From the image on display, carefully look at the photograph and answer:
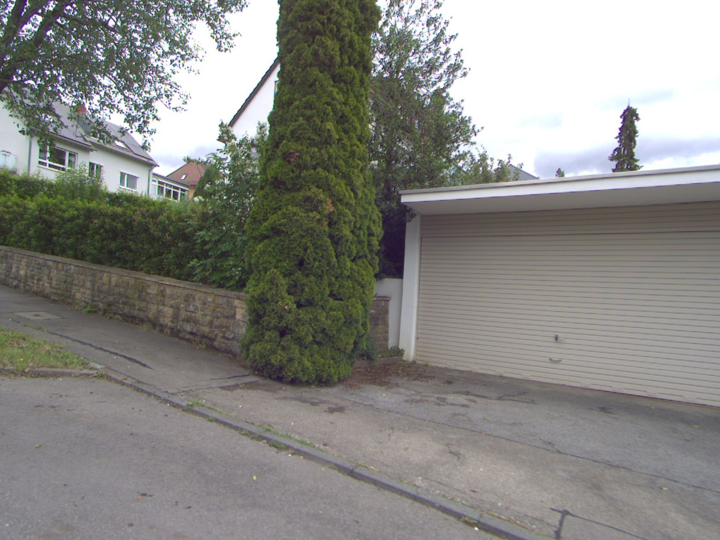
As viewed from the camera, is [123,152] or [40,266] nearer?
[40,266]

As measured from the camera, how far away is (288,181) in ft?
19.6

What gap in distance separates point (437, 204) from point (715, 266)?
4394 mm

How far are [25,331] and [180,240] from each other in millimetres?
2693

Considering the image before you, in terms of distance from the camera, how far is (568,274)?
7873 mm

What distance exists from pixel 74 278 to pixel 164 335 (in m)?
3.27

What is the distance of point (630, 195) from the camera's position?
6846mm

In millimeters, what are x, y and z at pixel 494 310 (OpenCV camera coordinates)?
(2560, 741, 8472)

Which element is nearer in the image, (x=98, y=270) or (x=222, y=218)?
(x=222, y=218)

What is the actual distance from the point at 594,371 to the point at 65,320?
9.46 m

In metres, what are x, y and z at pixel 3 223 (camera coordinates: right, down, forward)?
(-9.57, -1.19, 11.90)

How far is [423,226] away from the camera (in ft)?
30.6

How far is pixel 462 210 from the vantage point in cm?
863

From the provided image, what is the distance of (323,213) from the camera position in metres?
5.95

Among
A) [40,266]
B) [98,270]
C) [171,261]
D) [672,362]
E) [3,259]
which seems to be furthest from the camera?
[3,259]

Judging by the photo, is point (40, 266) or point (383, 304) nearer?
point (383, 304)

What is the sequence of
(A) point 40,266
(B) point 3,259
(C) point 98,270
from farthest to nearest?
(B) point 3,259 → (A) point 40,266 → (C) point 98,270

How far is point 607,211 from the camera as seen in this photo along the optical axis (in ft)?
25.0

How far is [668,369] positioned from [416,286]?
14.7 ft

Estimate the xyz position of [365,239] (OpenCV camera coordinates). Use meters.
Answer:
(0.08, -0.43, 6.66)

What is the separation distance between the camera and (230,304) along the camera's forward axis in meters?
6.95

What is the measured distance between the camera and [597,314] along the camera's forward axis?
7.60 metres

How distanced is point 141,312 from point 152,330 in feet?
1.51
